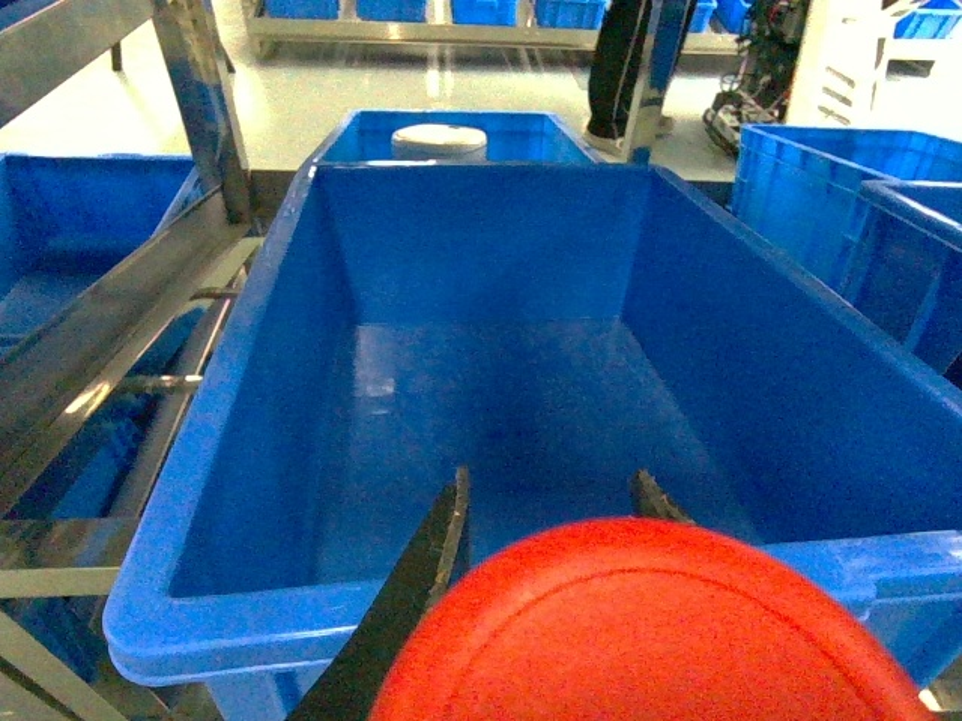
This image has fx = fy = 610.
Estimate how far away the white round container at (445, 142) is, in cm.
89.9
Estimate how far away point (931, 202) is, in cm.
62.4
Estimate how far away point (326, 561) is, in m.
0.41
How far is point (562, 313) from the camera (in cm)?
67.4
